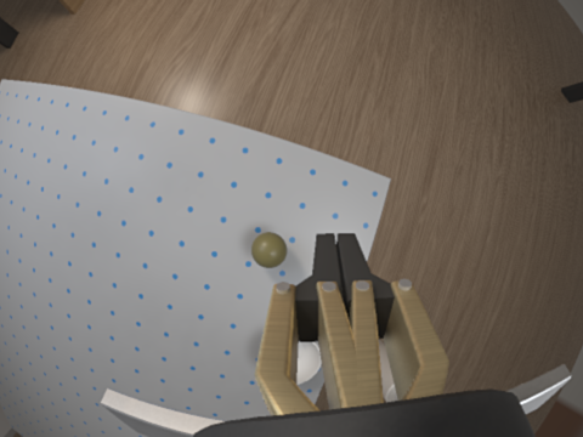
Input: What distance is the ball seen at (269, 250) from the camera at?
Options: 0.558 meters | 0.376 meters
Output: 0.376 meters
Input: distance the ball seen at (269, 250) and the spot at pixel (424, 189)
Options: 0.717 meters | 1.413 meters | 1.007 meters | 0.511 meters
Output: 1.007 meters
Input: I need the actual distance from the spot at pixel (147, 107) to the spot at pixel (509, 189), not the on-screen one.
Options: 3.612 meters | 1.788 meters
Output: 1.788 meters
